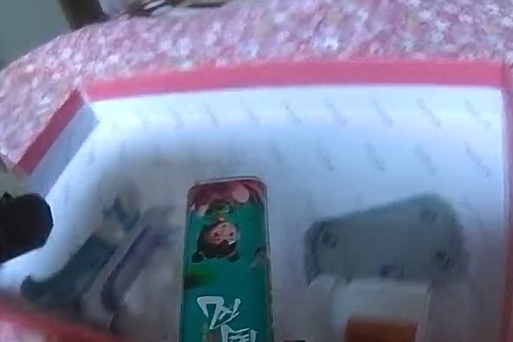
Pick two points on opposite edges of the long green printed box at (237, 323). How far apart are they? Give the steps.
True size ≈ 2.2 cm
Edges: (180, 323), (273, 324)
Size in the image = √((273 − 180)² + (324 − 323)²) = 93 px
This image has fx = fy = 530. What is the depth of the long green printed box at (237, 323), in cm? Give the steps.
Distance = focal length × true size / size in the image = 530 × 2.2 / 93 = 12.5 cm
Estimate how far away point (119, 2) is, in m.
0.855
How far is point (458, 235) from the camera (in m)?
0.212
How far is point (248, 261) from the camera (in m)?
0.133
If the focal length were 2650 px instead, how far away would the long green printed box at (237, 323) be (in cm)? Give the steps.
Distance = focal length × true size / size in the image = 2650 × 2.2 / 93 = 62.7 cm
